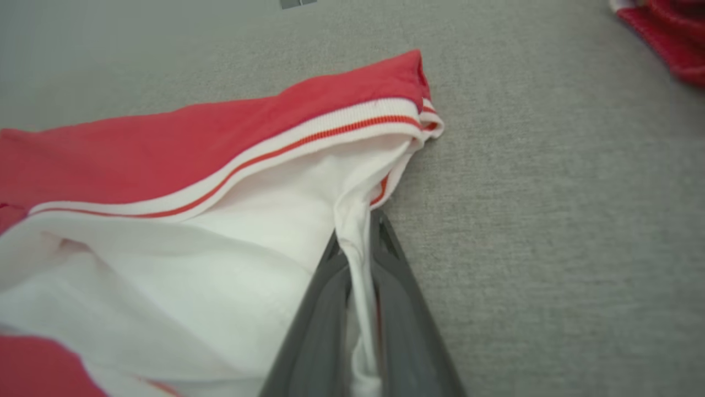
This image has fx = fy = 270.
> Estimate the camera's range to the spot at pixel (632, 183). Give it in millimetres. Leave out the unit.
93
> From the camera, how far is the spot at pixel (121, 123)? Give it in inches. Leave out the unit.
7
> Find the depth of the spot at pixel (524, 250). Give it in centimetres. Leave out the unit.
9
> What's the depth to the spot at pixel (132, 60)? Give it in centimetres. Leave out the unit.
27
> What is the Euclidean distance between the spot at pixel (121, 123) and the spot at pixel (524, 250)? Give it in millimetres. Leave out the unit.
240
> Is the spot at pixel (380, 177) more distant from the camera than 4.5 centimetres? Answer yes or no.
Yes.
